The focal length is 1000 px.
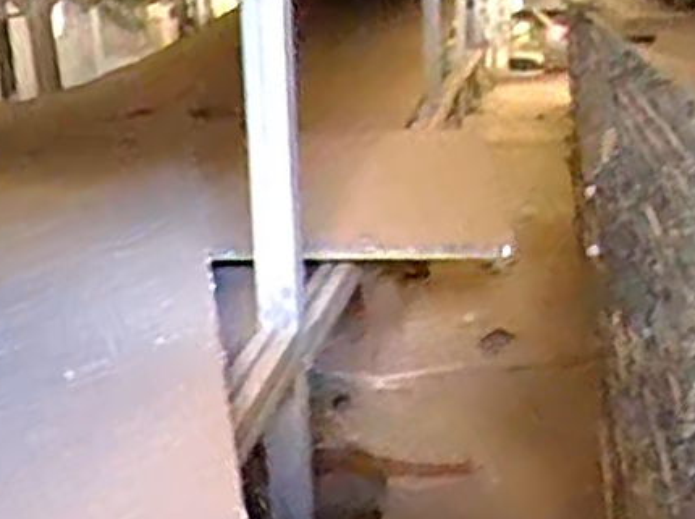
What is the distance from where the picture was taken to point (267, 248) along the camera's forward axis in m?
1.01

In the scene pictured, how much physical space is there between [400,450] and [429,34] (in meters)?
1.28

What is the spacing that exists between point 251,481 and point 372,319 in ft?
2.05

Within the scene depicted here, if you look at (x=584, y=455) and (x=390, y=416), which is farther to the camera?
(x=390, y=416)

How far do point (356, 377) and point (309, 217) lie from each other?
113.7cm

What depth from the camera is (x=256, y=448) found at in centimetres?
105.3

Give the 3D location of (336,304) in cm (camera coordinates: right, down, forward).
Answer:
(-1.4, 5.9, 130.3)

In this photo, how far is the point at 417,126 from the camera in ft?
8.74

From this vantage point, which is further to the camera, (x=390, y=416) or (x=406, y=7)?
(x=406, y=7)

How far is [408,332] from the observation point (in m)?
1.67

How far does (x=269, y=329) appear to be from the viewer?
40.33 inches

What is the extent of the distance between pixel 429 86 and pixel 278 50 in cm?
172.6

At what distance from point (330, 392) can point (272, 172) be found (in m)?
0.76

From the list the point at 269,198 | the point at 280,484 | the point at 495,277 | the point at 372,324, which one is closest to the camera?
the point at 269,198

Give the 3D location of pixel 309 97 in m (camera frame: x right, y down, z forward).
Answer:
(-0.103, -0.438, 2.713)

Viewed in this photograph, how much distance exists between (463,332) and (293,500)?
1.08 m

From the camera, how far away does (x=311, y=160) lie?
2794 millimetres

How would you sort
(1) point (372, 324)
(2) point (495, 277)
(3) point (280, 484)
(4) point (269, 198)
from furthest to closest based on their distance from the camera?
(2) point (495, 277), (1) point (372, 324), (3) point (280, 484), (4) point (269, 198)

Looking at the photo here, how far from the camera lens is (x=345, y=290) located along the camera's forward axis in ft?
4.28

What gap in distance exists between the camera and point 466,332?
84.92 inches

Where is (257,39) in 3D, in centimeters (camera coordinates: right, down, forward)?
(-8.4, -20.6, 94.1)

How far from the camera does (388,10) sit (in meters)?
2.51
